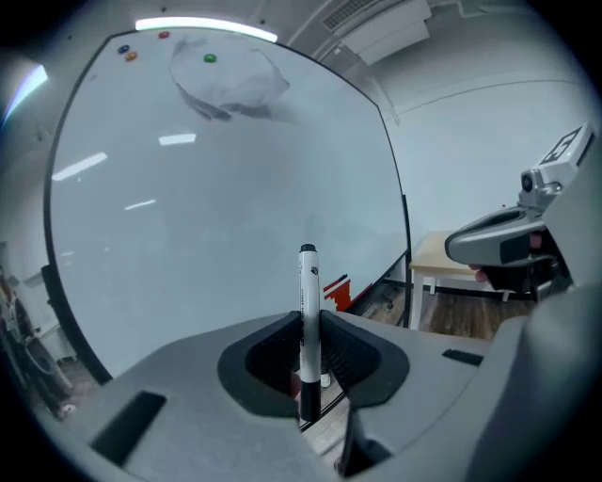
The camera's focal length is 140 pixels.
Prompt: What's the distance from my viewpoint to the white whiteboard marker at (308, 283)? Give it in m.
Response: 0.115

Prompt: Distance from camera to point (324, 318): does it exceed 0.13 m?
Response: nope

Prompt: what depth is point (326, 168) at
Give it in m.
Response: 0.337

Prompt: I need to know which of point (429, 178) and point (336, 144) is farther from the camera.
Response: point (429, 178)

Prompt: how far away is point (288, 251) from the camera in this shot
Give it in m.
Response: 0.276

